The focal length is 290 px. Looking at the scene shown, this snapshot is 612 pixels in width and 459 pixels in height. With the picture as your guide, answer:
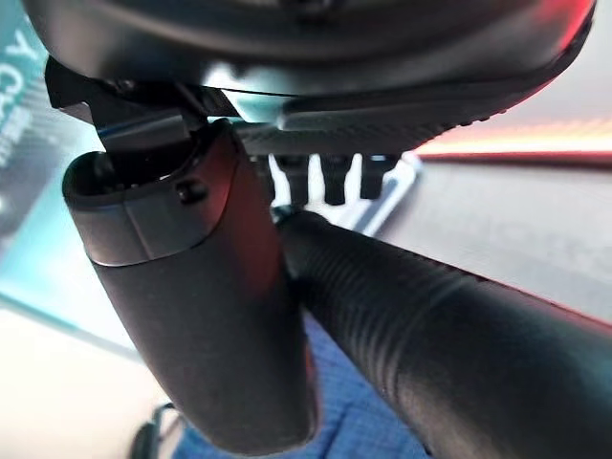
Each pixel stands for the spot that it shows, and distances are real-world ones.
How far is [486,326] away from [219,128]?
75mm

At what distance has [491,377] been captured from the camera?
0.061 metres

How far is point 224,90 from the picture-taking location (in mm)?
56

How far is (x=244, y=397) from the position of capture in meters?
0.072

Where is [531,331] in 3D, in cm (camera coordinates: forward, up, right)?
(6.5, -2.1, 5.0)

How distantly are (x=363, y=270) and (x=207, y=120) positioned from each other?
0.054 meters

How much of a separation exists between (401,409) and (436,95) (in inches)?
2.91

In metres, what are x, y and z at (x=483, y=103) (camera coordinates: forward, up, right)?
(0.057, 0.027, 0.035)

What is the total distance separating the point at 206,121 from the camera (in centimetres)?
6.1

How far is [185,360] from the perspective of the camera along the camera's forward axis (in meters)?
0.065

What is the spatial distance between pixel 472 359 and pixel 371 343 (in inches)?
0.89

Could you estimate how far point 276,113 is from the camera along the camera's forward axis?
6.1 cm

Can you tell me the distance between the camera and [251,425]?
0.076 meters

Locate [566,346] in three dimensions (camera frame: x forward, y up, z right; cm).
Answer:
(6.0, -2.3, 5.5)

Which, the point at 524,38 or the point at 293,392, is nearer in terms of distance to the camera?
the point at 524,38

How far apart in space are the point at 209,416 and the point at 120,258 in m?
0.045

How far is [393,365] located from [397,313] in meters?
0.013

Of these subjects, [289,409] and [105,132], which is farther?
[289,409]

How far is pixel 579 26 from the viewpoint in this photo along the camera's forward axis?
4.8cm

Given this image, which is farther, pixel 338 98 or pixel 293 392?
pixel 293 392

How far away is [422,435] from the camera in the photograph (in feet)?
0.231
